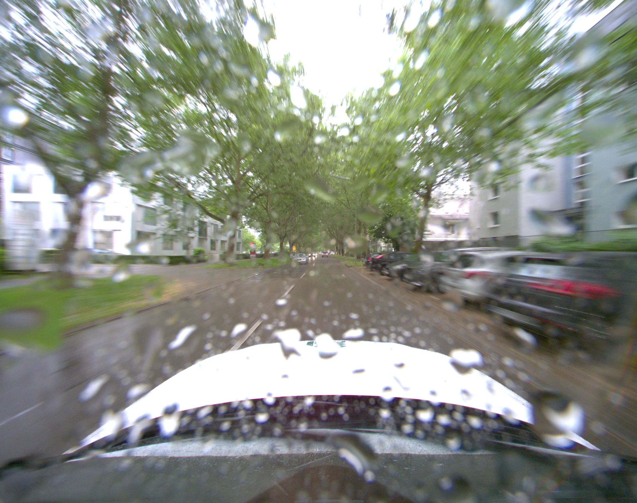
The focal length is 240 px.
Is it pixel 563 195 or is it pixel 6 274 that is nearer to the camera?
pixel 6 274

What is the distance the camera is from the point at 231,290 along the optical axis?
1046 cm

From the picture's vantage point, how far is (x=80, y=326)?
5.25 meters

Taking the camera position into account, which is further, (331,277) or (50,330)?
(331,277)

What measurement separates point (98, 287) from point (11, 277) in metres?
6.88

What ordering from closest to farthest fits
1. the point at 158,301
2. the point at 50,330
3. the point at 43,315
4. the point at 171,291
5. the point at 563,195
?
the point at 50,330
the point at 43,315
the point at 158,301
the point at 171,291
the point at 563,195

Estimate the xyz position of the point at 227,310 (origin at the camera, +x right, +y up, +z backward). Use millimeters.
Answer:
(-2602, -1635, -6522)

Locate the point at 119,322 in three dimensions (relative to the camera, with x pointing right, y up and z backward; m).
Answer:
(-5.25, -1.84, -6.15)

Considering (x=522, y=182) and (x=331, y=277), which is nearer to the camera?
(x=331, y=277)

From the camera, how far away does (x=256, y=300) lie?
7.66 m

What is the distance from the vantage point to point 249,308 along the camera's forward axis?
6.60 m

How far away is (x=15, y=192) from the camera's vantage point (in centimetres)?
2996

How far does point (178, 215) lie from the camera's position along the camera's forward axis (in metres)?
28.5

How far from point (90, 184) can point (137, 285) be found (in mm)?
4050

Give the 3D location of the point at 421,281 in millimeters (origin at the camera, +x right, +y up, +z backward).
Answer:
(3536, -1113, -8526)

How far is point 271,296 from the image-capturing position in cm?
831

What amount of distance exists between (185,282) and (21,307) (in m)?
5.56

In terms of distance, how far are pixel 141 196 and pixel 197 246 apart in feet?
70.5

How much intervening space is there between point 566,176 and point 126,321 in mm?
29793

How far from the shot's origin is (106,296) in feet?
24.9

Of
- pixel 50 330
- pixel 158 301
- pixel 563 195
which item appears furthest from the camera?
pixel 563 195

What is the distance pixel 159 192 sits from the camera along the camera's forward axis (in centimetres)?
1006

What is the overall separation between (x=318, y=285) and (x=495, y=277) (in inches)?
292
